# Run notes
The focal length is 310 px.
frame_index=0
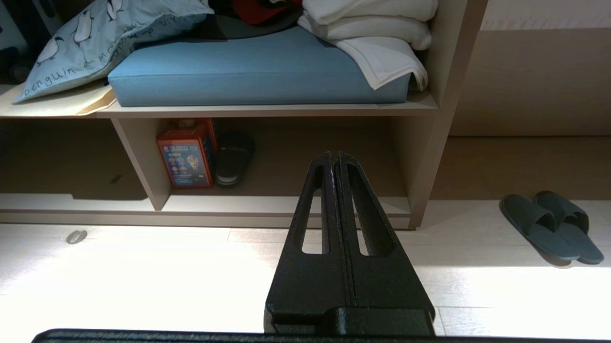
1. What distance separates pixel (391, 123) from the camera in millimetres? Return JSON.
{"result_mm": 1196}
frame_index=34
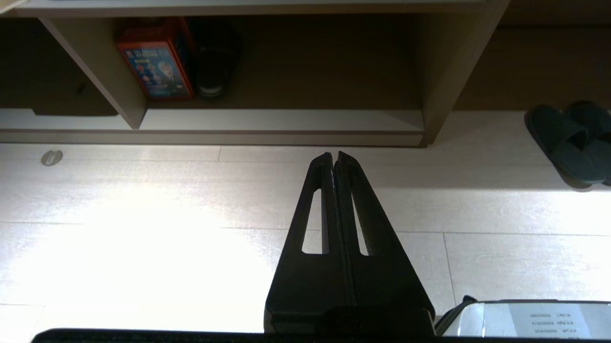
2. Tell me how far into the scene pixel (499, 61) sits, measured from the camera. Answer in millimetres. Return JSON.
{"result_mm": 1014}
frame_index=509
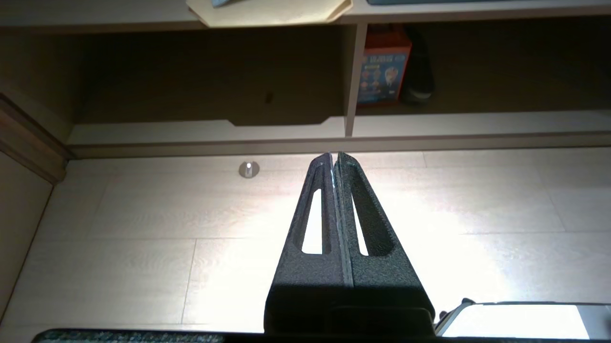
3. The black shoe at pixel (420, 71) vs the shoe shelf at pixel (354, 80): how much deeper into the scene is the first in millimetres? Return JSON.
{"result_mm": 191}
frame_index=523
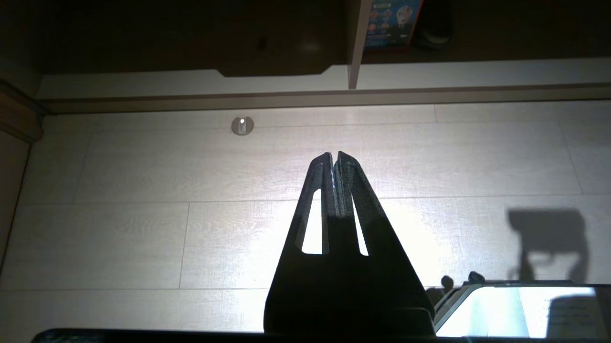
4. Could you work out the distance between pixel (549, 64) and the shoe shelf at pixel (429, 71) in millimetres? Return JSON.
{"result_mm": 285}
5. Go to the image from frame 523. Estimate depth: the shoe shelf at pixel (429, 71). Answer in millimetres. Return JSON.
{"result_mm": 751}
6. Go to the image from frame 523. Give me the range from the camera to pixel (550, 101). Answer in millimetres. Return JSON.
{"result_mm": 795}
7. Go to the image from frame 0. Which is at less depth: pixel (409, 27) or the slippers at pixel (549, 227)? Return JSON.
{"result": "pixel (409, 27)"}
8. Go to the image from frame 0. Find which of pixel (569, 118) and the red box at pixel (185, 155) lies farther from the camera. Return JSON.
{"result": "pixel (569, 118)"}
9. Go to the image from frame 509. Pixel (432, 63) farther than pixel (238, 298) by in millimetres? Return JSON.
{"result_mm": 245}
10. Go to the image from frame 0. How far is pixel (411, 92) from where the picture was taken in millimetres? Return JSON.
{"result_mm": 766}
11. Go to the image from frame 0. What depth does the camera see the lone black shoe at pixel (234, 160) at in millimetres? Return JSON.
{"result_mm": 1065}
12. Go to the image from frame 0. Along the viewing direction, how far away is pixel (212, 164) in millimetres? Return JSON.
{"result_mm": 1033}
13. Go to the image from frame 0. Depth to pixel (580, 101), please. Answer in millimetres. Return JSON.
{"result_mm": 1201}
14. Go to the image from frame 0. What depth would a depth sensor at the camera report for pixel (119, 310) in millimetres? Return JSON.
{"result_mm": 812}
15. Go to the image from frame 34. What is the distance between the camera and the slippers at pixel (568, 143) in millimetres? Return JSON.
{"result_mm": 833}
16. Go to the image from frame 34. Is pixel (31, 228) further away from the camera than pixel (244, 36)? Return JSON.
{"result": false}
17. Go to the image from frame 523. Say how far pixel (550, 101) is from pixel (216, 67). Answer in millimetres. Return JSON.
{"result_mm": 857}
